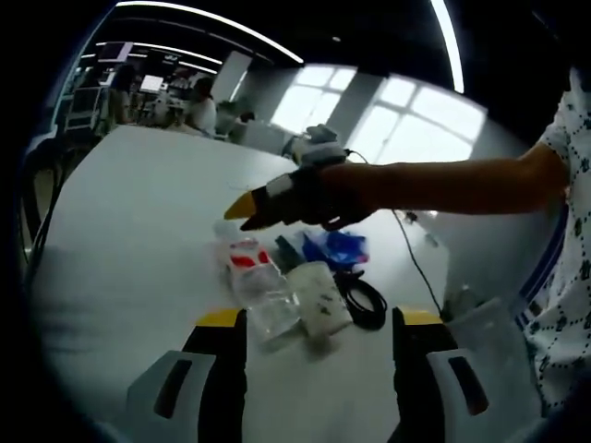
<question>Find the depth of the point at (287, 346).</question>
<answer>0.189 m or so.</answer>
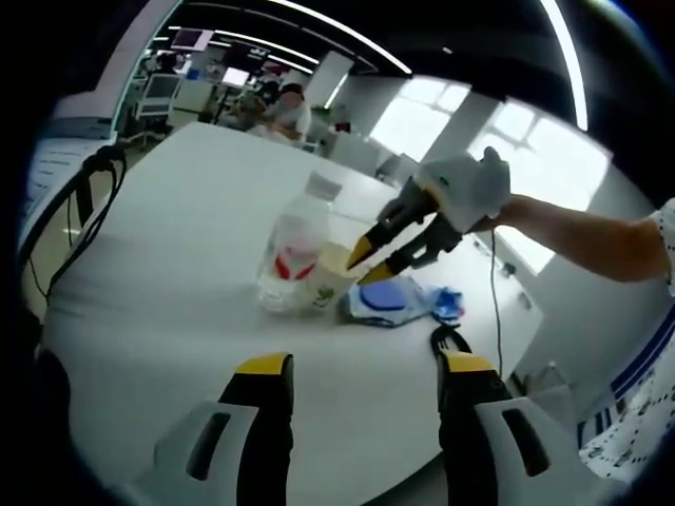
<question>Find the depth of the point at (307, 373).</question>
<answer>0.225 m or so.</answer>
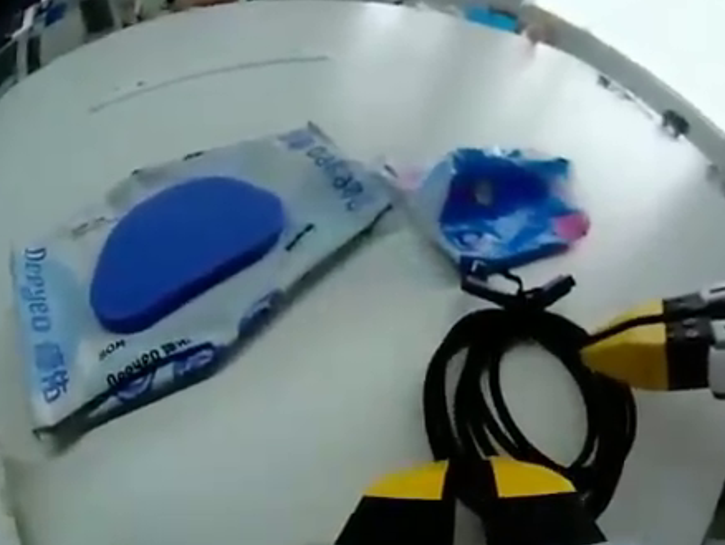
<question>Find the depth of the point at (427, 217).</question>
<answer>0.186 m or so.</answer>
